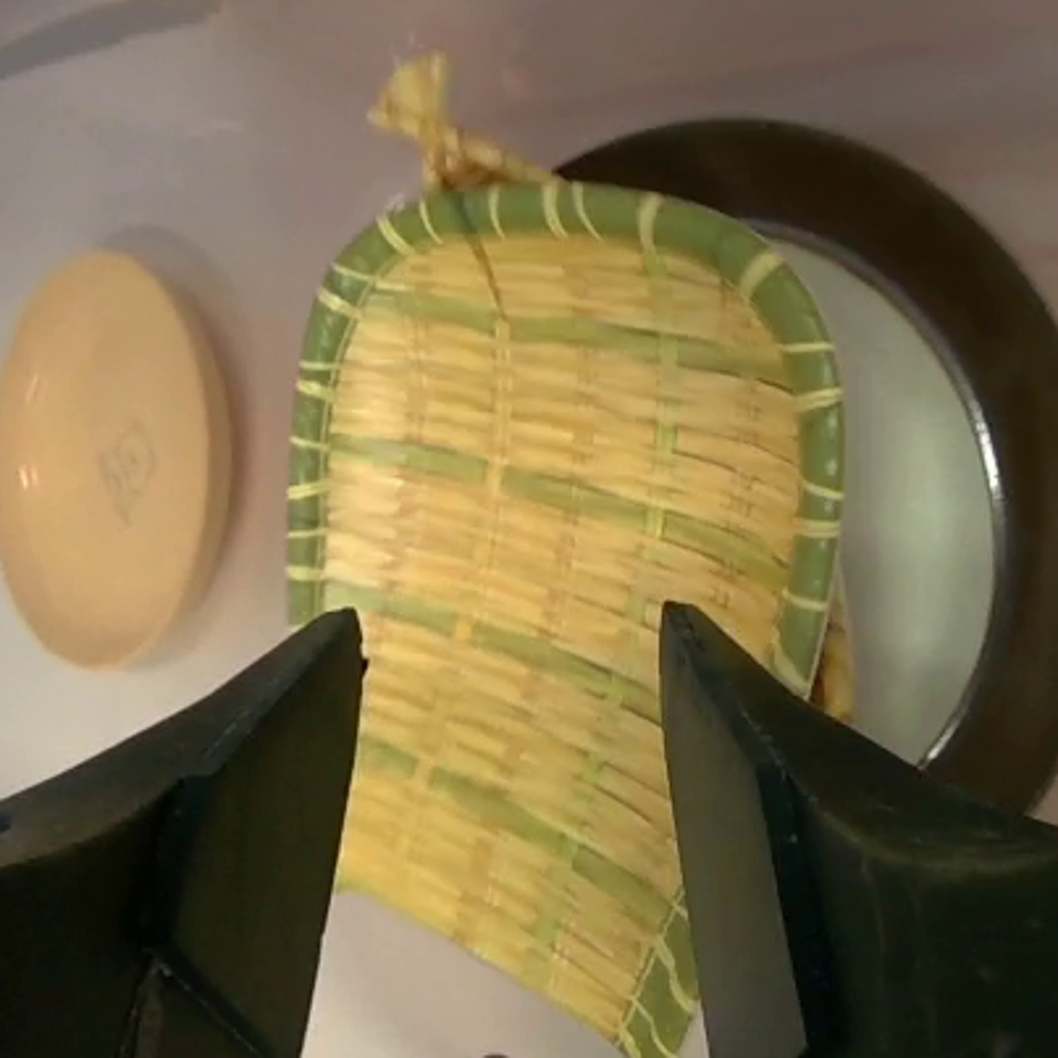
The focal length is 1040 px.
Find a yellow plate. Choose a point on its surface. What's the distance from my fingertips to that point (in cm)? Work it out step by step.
Where the fingertips would meet: pixel (509, 628), depth ≈ 14.9 cm
Yellow plate: pixel (111, 431), depth ≈ 51.4 cm
Ahead = object depth - fingertip depth = 51.4 - 14.9 = 36.5 cm
Right of the fingertips ≈ -21.0 cm
Down from the fingertips ≈ -5.0 cm
Total distance = sqrt(ahead^2 + right^2 + down^2) = sqrt(36.5^2 + (-21.0)^2 + (-5.0)^2) = 42.4 cm
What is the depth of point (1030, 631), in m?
0.22
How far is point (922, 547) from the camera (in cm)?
27.7
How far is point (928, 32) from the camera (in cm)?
27.9
